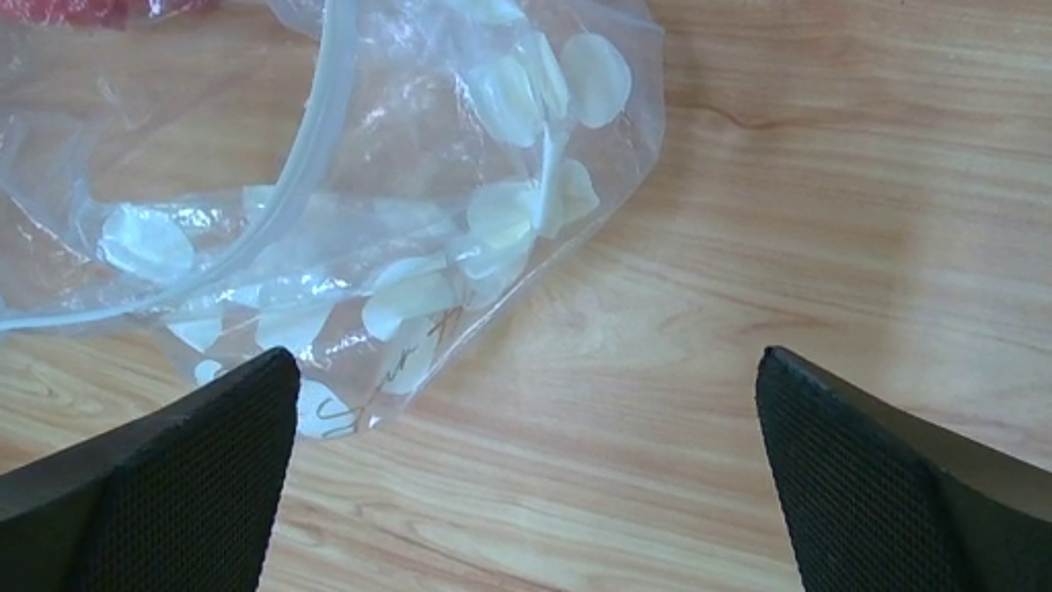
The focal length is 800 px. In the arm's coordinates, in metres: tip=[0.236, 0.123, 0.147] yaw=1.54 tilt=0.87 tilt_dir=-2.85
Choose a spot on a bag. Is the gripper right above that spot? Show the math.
Bag: pixel (243, 99)
Where the gripper would land: (670, 300)
Gap right in the image ≈ -0.181 m
Gap up in the image ≈ 0.078 m
Image right, in the arm's axes = (cos(yaw), sin(yaw)) = (cos(1.54), sin(1.54)) = (0.031, 1.000)
Image up, in the arm's axes = (-sin(yaw), cos(yaw)) = (-1.000, 0.031)
Move = gap right · image right + gap up · image up = -0.181 · (0.031, 1.000) + 0.078 · (-1.000, 0.031) = (-0.084, -0.179) m
New position = tip + move = (0.236, 0.123) + (-0.084, -0.179) = (0.152, -0.056) m
Length of the move = √((-0.084)² + (-0.179)²) = 0.198 m
Lined up (within 0.02 m)? 0.198 ≥ 0.02, so no
